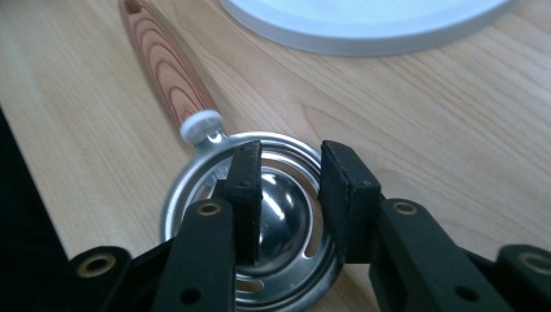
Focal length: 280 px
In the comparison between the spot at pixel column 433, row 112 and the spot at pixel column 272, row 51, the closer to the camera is the spot at pixel column 433, row 112.
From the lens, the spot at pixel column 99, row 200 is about 13.5 cm away.
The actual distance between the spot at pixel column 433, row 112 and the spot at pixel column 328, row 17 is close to 7.1 cm.
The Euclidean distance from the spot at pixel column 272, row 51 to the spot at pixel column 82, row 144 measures 11.4 cm.
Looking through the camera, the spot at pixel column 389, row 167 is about 12.1 cm away.
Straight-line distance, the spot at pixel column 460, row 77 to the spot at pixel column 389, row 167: 5.9 cm.
